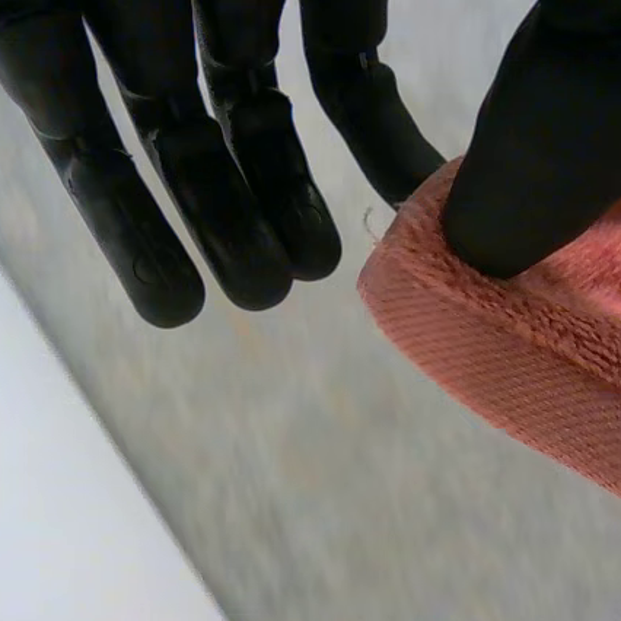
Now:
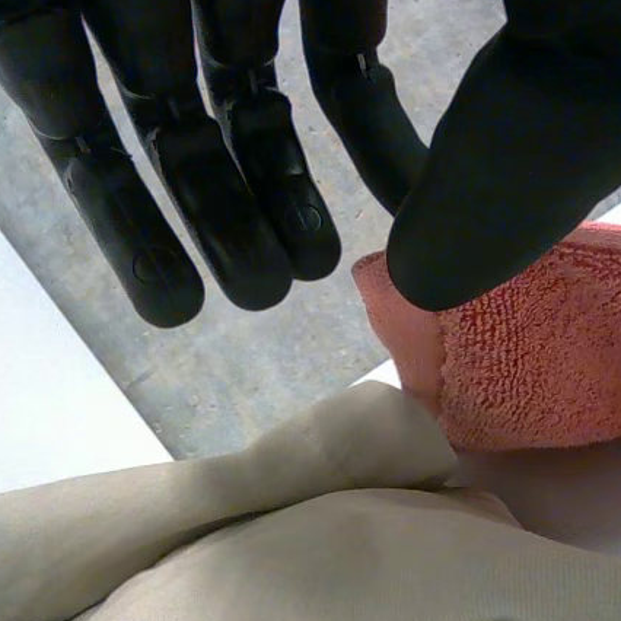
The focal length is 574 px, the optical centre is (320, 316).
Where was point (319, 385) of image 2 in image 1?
out of view
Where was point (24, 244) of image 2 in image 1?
[233, 611]
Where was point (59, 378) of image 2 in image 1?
out of view
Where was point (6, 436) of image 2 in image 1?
out of view
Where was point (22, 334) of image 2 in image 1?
out of view
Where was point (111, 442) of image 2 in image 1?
out of view
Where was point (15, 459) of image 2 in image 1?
out of view
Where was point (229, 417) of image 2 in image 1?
out of view
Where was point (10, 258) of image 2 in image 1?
out of view
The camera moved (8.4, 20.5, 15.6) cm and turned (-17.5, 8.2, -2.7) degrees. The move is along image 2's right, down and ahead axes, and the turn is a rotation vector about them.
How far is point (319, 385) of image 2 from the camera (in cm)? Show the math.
In image 1: out of view, so can't triangulate
Estimated depth ≈ 63.9 cm
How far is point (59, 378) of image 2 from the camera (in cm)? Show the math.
In image 1: out of view, so can't triangulate
Estimated depth ≈ 53.9 cm
